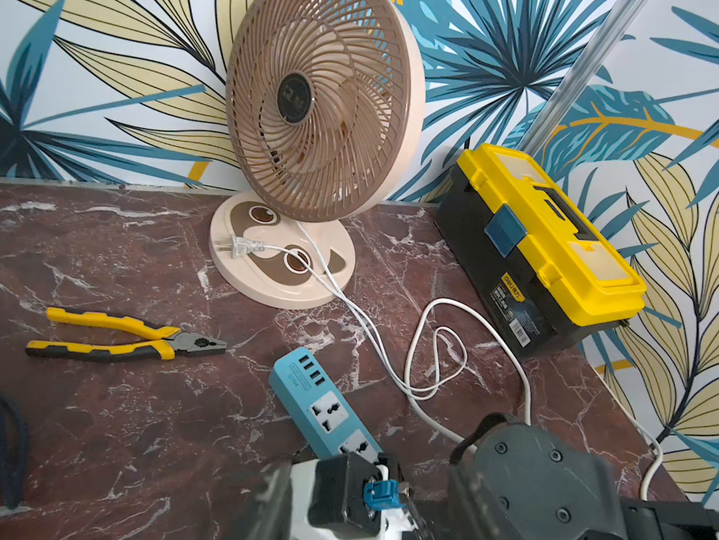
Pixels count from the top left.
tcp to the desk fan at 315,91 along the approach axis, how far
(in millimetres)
340 millimetres
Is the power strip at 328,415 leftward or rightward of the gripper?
left
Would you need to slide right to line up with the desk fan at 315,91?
no
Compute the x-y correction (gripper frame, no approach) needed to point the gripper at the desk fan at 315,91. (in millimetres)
52 millimetres left / 72 millimetres up
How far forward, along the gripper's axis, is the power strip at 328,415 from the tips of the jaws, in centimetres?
22.8 centimetres
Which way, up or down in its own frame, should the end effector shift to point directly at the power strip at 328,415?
down
